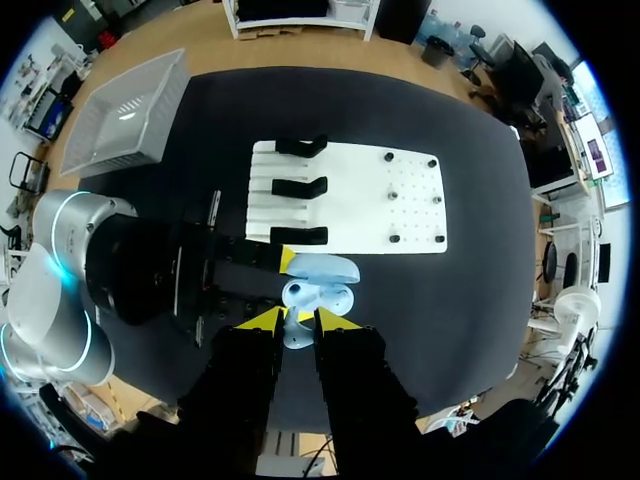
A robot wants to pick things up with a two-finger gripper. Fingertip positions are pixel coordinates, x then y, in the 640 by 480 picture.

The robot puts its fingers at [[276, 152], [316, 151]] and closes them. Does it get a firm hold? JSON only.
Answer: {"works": false, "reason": "finger_hits_object"}

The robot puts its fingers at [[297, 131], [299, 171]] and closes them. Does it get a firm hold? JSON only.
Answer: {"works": true}

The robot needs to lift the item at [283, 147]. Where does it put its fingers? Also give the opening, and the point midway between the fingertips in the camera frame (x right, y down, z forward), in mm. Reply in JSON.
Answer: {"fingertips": [[272, 140], [330, 161]], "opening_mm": 87, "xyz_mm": [-9, -115, 277]}

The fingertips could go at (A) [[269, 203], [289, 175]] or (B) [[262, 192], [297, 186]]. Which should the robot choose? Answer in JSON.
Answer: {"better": "A", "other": "finger_hits_object"}

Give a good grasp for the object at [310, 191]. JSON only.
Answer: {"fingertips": [[298, 207], [299, 176]]}

